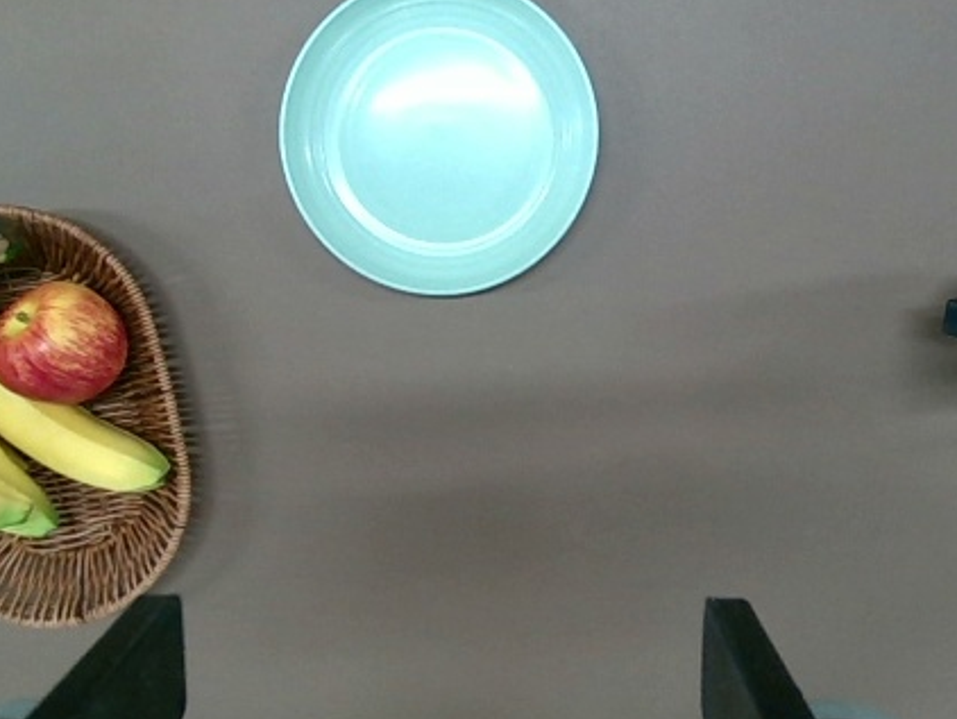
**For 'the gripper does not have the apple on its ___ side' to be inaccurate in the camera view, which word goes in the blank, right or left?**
Left

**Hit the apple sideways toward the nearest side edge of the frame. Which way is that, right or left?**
Left

